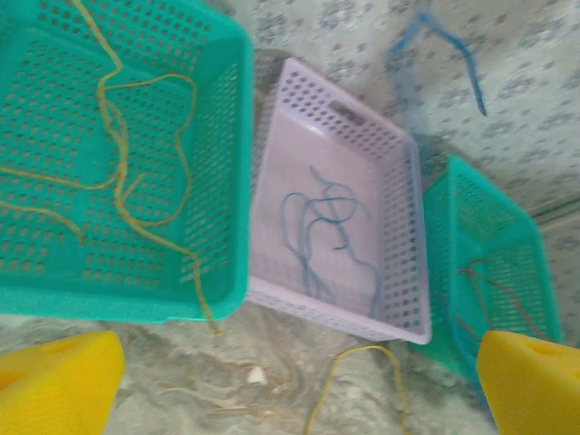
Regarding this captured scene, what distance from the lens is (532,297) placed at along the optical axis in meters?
0.613

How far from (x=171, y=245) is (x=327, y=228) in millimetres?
229

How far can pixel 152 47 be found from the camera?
0.419 meters

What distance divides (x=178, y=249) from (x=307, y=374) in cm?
20.2

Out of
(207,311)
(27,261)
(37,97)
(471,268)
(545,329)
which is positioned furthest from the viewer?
(471,268)

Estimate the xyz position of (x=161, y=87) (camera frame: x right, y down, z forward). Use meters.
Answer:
(-0.167, -0.164, 0.445)

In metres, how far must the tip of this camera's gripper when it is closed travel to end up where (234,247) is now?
0.215

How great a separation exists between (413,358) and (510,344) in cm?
47.2

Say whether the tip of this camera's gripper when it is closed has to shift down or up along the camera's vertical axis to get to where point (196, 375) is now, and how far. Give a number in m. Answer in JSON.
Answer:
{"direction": "down", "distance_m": 0.116}

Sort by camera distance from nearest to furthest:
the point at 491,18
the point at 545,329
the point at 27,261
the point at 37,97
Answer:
the point at 27,261
the point at 37,97
the point at 491,18
the point at 545,329

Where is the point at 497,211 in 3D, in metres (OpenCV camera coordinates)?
(0.385, -0.012, 0.667)

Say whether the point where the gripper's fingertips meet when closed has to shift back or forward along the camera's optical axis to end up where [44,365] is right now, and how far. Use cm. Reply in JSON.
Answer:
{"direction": "back", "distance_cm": 2.2}

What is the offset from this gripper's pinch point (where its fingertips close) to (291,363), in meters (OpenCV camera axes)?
(-0.005, 0.129, 0.306)

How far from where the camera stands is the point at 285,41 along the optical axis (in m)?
0.484

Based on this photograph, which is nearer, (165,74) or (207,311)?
(207,311)

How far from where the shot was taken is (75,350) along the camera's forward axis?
0.078m

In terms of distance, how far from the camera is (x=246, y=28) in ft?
1.546

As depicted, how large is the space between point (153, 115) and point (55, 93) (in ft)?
0.323

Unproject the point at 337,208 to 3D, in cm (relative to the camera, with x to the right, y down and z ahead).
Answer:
(6.5, -1.4, 53.7)

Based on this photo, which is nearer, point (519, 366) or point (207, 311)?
point (519, 366)

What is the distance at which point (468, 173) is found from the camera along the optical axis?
2.005 feet

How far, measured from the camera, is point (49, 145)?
344mm

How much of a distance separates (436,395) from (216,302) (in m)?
0.393

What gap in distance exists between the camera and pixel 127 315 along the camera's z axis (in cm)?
23.3

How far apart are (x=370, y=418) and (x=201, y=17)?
508 millimetres

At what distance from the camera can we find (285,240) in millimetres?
459

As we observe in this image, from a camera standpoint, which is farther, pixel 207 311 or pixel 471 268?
pixel 471 268
